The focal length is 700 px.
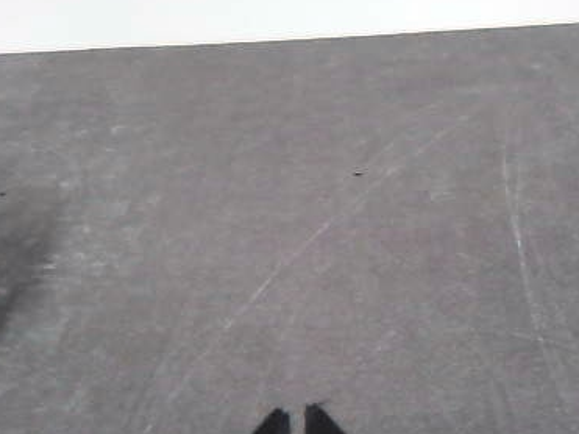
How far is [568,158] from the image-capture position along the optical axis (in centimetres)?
46.1

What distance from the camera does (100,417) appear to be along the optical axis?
0.279m

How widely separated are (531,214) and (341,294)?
0.133m

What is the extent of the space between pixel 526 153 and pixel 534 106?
8.2 centimetres

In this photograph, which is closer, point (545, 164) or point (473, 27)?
point (545, 164)

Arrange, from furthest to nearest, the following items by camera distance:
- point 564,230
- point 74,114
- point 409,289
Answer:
1. point 74,114
2. point 564,230
3. point 409,289

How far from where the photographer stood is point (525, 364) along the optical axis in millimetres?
297

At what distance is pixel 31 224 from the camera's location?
413mm

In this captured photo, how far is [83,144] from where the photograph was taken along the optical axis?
0.508 metres

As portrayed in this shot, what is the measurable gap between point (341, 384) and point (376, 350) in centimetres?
2.6

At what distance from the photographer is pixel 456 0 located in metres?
0.690

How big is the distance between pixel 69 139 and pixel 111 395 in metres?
0.272

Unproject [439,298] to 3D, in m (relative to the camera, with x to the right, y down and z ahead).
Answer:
(0.073, 0.040, 0.338)

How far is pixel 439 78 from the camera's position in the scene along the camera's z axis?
598 millimetres

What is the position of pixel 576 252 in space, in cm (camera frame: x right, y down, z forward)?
(15.0, 1.9, 36.9)

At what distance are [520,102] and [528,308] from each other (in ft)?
0.858

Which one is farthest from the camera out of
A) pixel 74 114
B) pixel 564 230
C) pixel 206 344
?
pixel 74 114

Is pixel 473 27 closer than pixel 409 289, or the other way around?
pixel 409 289

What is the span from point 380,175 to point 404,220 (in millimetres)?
57

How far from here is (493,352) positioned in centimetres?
30.4

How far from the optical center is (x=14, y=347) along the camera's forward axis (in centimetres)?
31.8

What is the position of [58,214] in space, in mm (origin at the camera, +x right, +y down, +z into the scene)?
(-137, -1, 421)

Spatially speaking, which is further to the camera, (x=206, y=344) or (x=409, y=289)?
(x=409, y=289)
